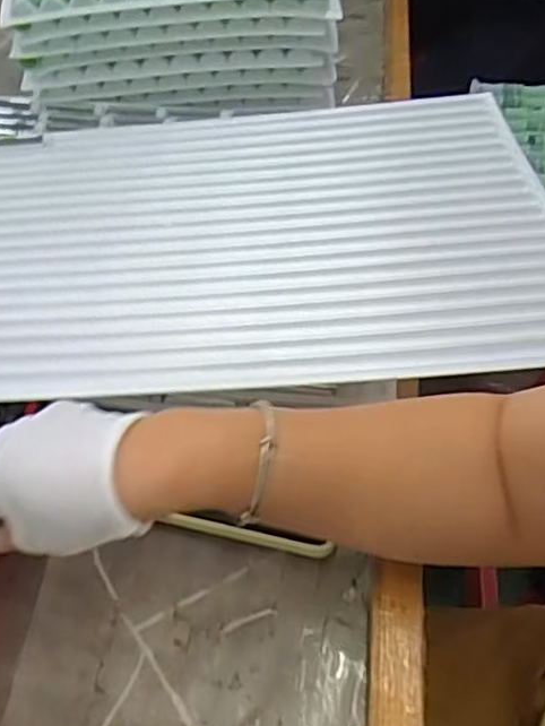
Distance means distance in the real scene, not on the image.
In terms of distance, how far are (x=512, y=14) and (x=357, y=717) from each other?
3.433 ft

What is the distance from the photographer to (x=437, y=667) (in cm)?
49.6

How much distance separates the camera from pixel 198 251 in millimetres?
513

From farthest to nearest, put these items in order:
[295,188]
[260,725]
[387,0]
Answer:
[387,0]
[295,188]
[260,725]

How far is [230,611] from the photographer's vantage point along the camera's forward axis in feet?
1.443

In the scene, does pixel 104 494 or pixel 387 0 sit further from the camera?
pixel 387 0

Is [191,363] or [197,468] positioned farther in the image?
[191,363]

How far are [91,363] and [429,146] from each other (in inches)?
13.99

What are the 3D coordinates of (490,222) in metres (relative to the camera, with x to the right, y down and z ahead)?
(0.163, -0.108, 0.534)

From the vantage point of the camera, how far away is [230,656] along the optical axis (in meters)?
0.424

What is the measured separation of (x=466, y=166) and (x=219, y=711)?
17.51 inches

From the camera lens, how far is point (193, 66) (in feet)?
2.165

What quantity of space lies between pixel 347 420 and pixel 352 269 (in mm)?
155

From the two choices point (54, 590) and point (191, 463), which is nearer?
point (191, 463)

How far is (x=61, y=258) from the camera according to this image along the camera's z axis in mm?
509

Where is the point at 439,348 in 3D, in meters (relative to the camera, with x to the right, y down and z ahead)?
(0.103, -0.010, 0.443)

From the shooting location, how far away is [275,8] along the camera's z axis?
621mm

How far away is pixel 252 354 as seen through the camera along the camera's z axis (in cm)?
43.9

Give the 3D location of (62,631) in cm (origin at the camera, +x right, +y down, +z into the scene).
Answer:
(-13.2, 16.8, 43.4)

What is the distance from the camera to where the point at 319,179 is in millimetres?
576

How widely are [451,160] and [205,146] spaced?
0.213 meters

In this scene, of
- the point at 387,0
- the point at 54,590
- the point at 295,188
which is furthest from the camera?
the point at 387,0

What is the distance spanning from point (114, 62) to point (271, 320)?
36.1 centimetres
